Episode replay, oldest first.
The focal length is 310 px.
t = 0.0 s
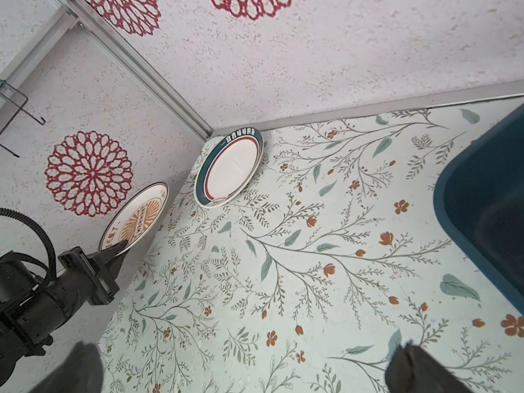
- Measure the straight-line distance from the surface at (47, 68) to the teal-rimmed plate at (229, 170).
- 15.5 inches
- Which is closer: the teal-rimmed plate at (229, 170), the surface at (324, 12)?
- the surface at (324, 12)
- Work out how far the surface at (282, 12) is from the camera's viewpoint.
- 17.0 inches
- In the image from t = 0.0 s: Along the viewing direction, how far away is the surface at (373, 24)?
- 15.4 inches
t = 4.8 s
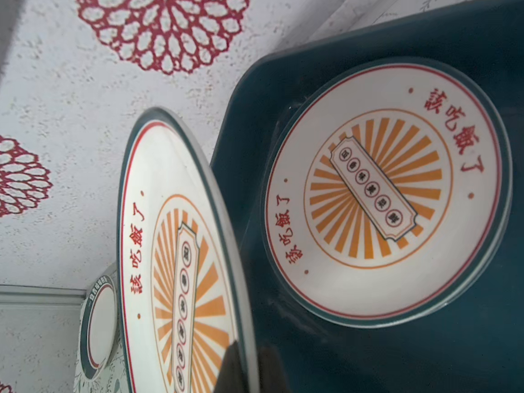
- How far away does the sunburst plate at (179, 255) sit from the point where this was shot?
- 6.1 inches
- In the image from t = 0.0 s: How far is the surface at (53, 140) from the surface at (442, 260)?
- 26.4 inches
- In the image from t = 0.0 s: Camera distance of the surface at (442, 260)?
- 11.9 inches
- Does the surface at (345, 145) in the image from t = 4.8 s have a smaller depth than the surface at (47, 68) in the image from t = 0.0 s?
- yep
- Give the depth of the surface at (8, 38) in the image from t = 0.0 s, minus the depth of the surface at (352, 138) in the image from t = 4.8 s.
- 11.1 inches
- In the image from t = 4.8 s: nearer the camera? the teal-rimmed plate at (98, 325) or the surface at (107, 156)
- the surface at (107, 156)
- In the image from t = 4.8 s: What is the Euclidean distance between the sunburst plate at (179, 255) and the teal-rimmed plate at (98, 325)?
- 23.4 inches
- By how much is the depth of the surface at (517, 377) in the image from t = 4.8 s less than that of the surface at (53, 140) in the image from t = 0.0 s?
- 15.8 inches
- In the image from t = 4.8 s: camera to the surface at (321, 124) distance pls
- 10.3 inches
